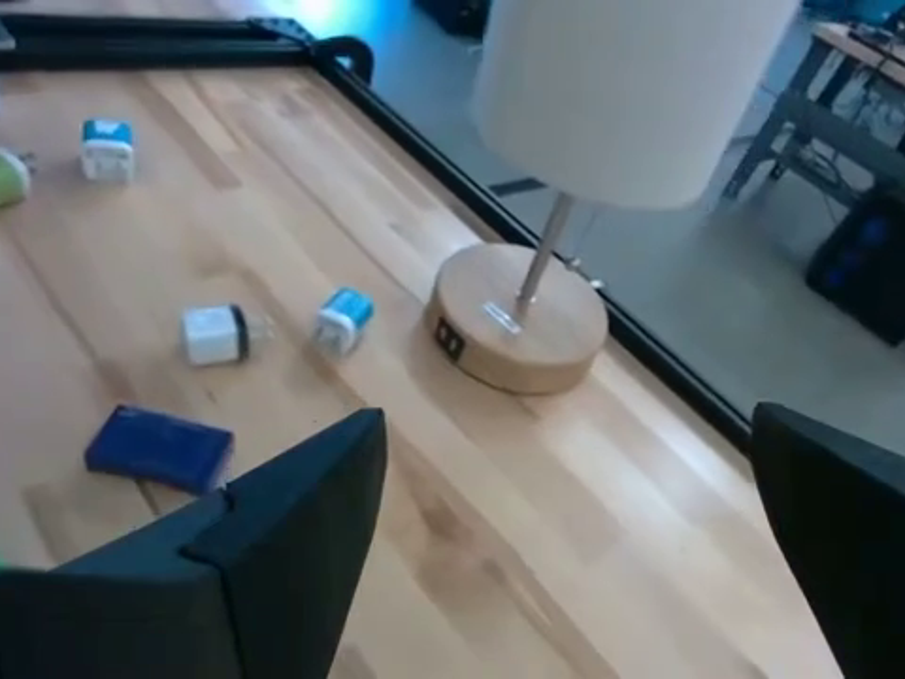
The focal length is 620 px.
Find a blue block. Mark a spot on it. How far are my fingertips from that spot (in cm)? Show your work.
Where the fingertips would meet: pixel (584, 441), depth ≈ 10.9 cm
Blue block: pixel (153, 446), depth ≈ 31.8 cm
Ahead = object depth - fingertip depth = 31.8 - 10.9 = 20.9 cm
Right of the fingertips ≈ -20.3 cm
Down from the fingertips ≈ 3.9 cm
Total distance = sqrt(ahead^2 + right^2 + down^2) = sqrt(20.9^2 + (-20.3)^2 + 3.9^2) = 29.4 cm
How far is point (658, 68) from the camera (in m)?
0.29
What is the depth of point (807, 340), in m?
2.46
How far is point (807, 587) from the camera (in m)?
0.09
